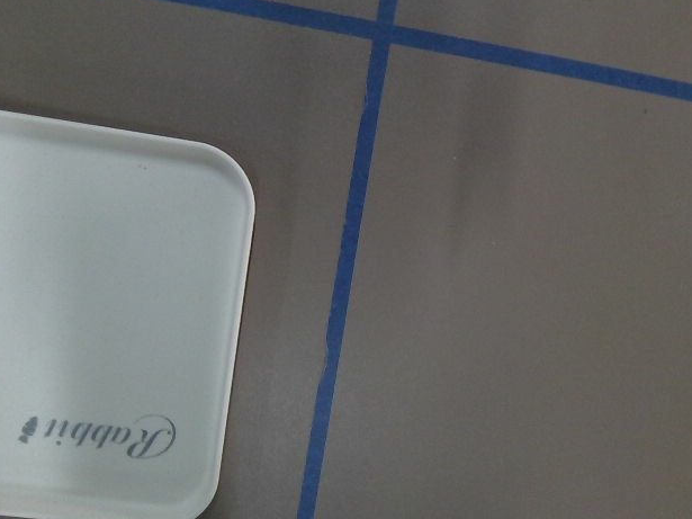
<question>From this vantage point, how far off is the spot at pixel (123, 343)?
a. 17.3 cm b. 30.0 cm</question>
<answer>b</answer>
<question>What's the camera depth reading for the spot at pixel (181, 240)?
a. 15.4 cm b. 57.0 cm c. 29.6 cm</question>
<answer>c</answer>
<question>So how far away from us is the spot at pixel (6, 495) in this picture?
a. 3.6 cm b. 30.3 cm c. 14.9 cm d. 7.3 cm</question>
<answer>b</answer>
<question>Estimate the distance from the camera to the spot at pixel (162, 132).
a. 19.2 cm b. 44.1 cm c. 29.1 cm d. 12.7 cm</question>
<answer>c</answer>
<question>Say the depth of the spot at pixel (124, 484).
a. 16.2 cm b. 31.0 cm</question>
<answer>b</answer>
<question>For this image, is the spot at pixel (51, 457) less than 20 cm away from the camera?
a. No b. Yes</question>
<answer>a</answer>
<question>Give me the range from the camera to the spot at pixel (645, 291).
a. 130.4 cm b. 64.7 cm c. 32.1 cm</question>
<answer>c</answer>
